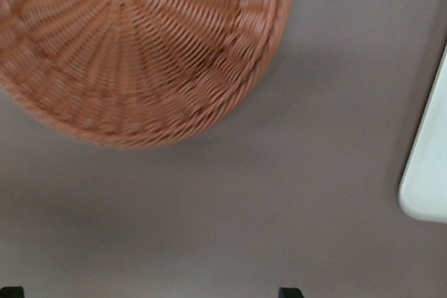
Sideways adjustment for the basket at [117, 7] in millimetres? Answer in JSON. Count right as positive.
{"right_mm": -52}
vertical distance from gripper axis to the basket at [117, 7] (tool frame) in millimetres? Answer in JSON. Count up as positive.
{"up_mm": 151}
